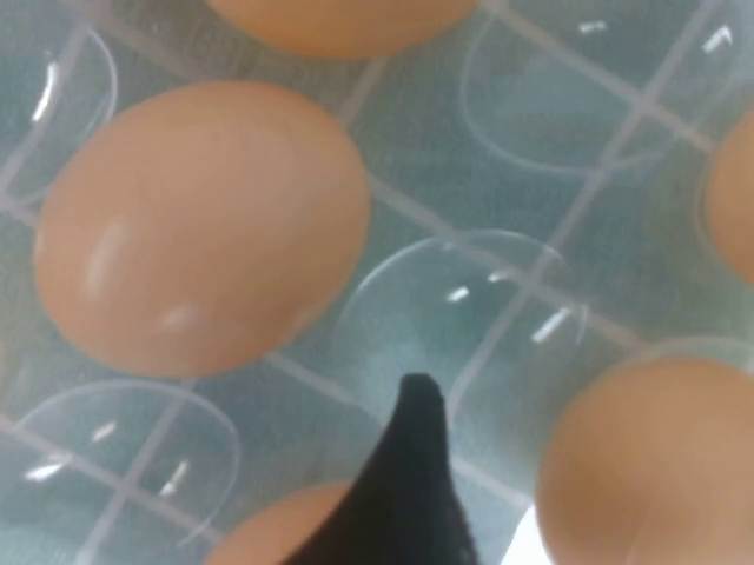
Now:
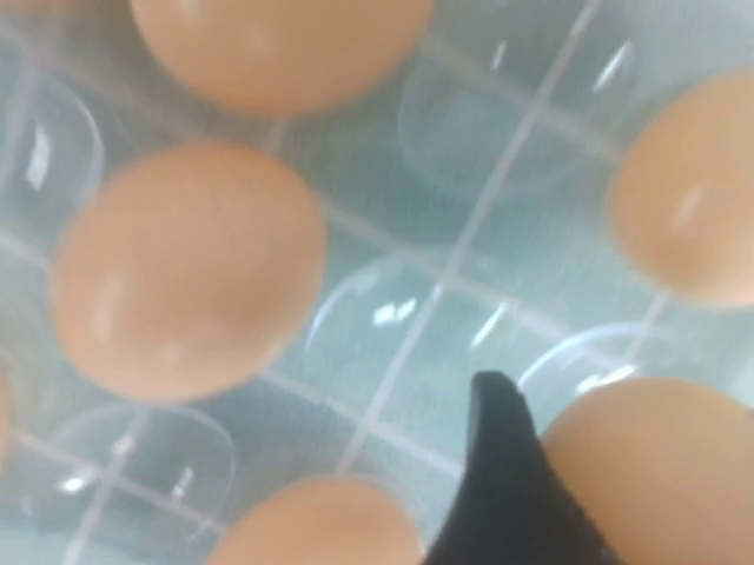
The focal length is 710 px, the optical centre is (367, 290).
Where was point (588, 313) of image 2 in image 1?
[701, 319]
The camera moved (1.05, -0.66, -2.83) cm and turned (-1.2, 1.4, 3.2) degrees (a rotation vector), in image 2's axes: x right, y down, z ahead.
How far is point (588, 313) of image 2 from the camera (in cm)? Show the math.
Match in image 1: (701, 319)
Lens distortion: small
Without the rotation = (701, 319) rotated by (1.2, -1.4, -3.2) degrees = (681, 286)
Disparity in x = 681 - 588 = 93 px
Pixels from centre = 681 - 367 = 314 px
Depth = (focal length * move right - pixels from centre * move ahead) / disparity = (710 * 1.05 - 314 * (-2.83)) / 93 = (745.5 - (-888.62)) / 93 = 1634.12 / 93 = 17.6 cm
